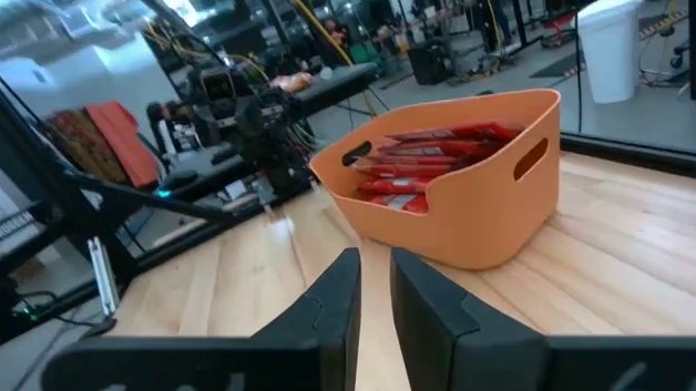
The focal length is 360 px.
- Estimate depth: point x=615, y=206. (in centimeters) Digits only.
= 35.0
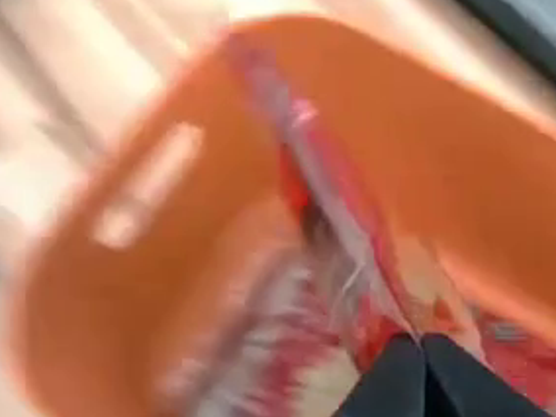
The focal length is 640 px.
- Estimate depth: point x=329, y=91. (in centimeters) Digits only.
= 27.8
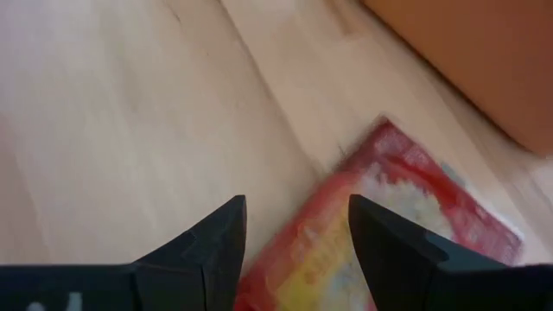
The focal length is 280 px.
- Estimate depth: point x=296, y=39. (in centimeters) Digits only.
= 18.0
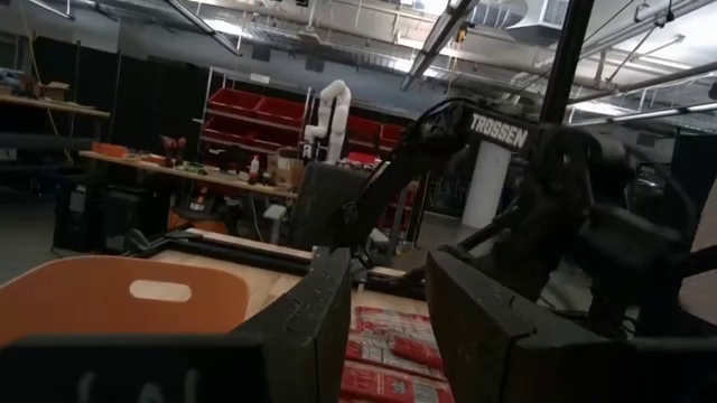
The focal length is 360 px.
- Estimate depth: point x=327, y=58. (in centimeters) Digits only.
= 504.0
